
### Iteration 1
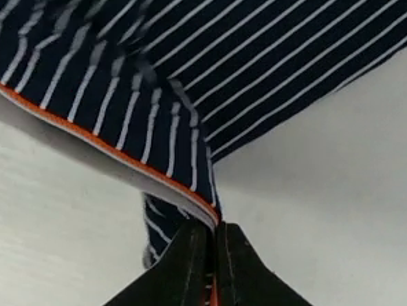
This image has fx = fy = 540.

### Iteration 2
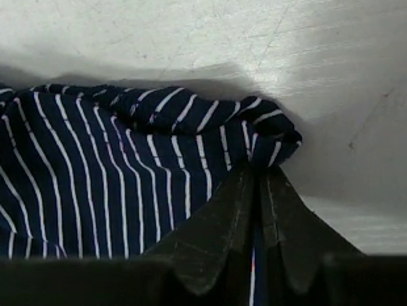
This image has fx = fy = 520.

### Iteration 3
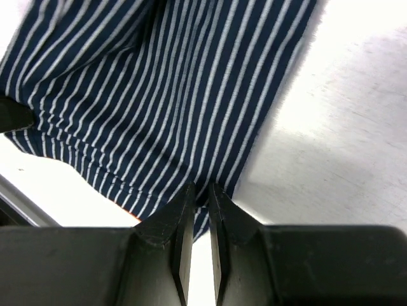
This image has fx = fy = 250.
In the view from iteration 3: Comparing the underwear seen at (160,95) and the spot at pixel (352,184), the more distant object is the underwear seen at (160,95).
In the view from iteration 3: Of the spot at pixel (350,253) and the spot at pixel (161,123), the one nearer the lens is the spot at pixel (350,253).
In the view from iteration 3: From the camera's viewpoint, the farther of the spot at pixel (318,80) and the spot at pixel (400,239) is the spot at pixel (318,80).
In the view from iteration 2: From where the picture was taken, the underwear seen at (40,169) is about 176 mm away.
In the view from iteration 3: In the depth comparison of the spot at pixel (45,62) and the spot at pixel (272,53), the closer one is the spot at pixel (272,53).
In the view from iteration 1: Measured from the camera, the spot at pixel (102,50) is 179 mm away.
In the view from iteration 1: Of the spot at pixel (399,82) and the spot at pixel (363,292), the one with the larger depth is the spot at pixel (363,292).
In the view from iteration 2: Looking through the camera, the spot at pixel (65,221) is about 184 mm away.
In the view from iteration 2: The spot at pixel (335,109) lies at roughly 130 mm from the camera.
